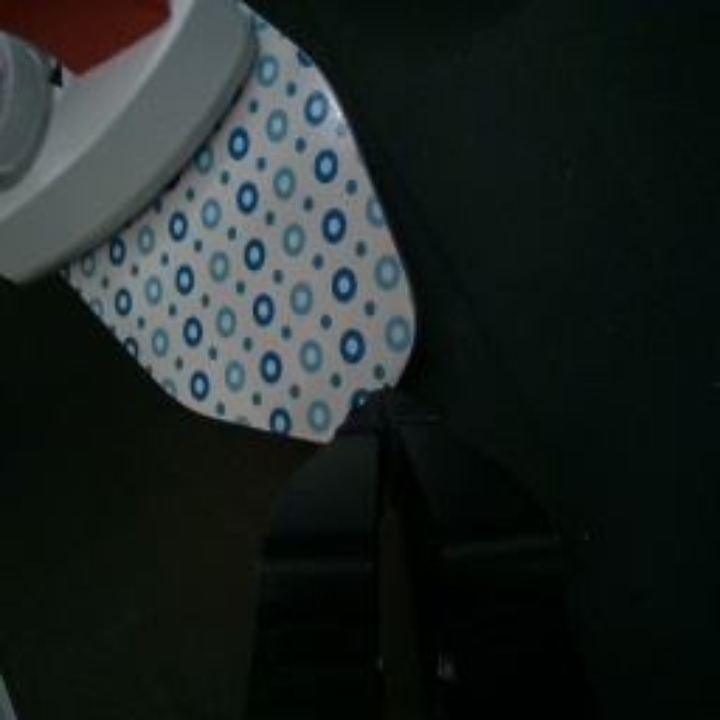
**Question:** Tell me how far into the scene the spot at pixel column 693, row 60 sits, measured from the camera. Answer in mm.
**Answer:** 150 millimeters

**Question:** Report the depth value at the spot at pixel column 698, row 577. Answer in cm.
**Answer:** 15 centimeters

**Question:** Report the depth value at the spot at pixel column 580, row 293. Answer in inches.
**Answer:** 6 inches

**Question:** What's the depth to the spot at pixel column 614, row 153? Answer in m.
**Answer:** 0.16 meters

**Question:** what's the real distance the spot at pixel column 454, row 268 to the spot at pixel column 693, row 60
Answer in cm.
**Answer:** 10 centimeters

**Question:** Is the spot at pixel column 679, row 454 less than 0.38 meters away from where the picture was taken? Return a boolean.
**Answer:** true

